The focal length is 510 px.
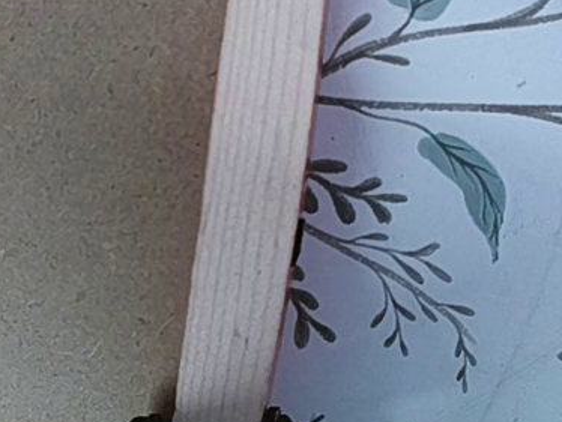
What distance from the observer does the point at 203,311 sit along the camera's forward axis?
0.299 feet

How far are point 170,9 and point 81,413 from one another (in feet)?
0.295

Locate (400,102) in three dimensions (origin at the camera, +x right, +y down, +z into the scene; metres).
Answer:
(0.023, -0.021, 0.097)

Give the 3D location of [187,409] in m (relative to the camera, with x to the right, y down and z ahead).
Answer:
(-0.017, 0.038, 0.093)

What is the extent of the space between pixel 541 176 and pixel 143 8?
87 mm

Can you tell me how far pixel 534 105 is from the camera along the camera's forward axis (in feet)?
0.308

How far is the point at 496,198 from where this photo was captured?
0.096m

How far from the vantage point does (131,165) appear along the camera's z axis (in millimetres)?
98

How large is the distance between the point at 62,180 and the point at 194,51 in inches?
1.49

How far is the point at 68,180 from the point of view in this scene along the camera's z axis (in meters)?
0.098

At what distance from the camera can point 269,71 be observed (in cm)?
8.7

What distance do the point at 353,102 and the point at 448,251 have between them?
34 millimetres

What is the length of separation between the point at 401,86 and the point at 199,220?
47 mm

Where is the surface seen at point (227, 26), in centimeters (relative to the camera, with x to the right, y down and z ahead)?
(-0.9, -3.3, 8.7)

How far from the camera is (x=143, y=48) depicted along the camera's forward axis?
0.095 meters

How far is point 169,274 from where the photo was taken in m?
0.100

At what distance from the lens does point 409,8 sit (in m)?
0.095

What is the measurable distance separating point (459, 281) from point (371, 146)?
0.032m
